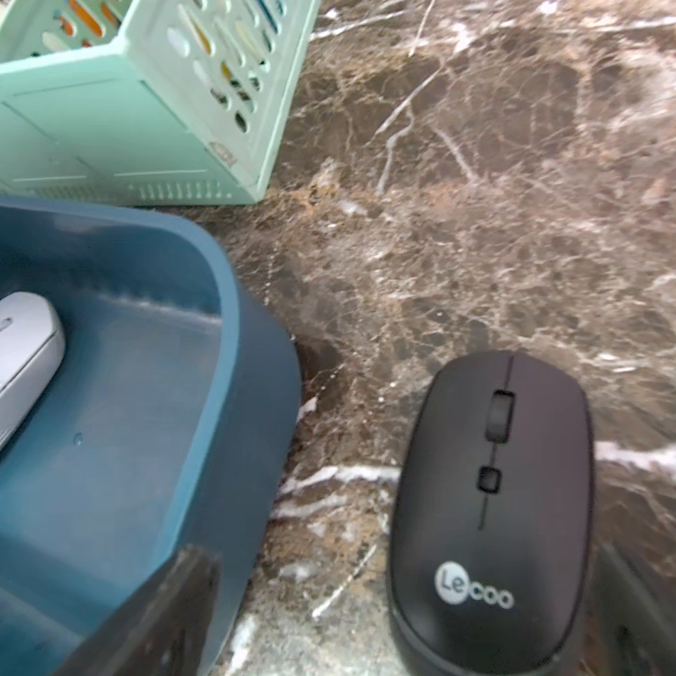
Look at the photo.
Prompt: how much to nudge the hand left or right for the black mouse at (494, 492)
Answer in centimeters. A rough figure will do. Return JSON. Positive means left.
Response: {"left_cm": -3}

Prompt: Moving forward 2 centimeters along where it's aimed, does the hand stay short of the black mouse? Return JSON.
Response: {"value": true}

